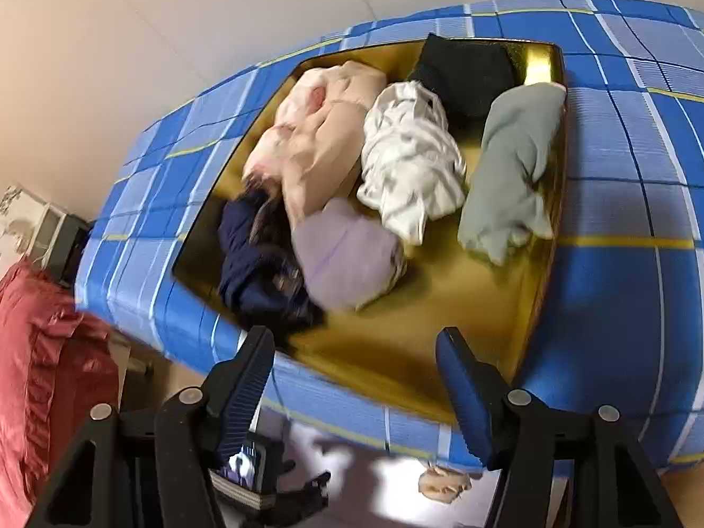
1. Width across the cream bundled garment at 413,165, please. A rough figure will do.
Somewhere near 7 centimetres.
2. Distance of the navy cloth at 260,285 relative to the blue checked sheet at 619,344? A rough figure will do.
24 centimetres
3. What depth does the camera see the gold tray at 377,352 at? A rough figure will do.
The camera is 21 centimetres from the gold tray at 377,352.
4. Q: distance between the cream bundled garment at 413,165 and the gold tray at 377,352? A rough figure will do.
Roughly 12 centimetres.
